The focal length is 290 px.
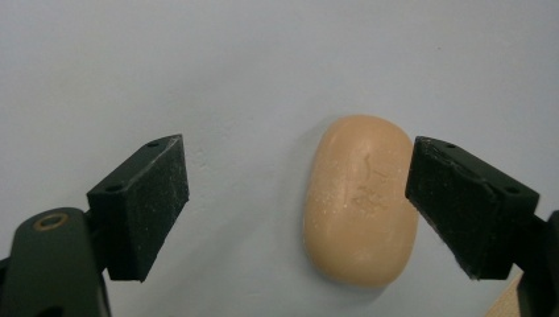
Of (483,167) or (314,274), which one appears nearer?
(483,167)

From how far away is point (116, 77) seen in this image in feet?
0.60

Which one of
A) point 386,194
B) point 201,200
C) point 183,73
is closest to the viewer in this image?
point 386,194

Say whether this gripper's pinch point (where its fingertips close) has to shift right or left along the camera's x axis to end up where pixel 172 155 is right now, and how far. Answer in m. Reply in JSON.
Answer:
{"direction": "left", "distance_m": 0.039}

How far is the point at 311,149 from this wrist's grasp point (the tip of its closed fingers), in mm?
69

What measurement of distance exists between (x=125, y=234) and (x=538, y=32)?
0.31 meters

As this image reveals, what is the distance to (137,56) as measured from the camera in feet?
0.62

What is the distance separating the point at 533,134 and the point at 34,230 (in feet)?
0.86

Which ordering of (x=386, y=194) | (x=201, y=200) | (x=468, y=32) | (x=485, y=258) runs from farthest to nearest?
1. (x=468, y=32)
2. (x=201, y=200)
3. (x=386, y=194)
4. (x=485, y=258)

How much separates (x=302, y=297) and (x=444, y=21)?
0.23 meters

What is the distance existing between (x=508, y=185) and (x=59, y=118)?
215mm

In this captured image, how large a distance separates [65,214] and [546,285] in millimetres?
108

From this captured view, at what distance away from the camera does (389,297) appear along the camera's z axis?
149mm

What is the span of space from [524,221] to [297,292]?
0.11 m

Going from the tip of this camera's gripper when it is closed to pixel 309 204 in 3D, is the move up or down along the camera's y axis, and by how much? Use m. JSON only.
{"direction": "down", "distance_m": 0.027}

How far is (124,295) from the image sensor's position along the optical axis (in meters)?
0.14

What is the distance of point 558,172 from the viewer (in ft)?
0.60

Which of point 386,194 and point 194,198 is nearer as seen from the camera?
point 386,194

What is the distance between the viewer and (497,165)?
0.18 metres

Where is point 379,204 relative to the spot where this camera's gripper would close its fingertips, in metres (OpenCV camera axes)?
(0.042, 0.026, 0.028)

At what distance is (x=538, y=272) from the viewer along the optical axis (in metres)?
0.06

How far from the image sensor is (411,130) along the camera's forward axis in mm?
186

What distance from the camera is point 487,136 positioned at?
0.620 ft

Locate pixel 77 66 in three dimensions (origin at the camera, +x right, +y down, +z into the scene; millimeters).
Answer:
(-131, -59, 184)

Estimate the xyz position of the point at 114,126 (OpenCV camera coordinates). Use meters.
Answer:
(-0.099, -0.020, 0.171)

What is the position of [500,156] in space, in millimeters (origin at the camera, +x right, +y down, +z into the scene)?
(143, -1, 184)

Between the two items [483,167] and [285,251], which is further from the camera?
[285,251]
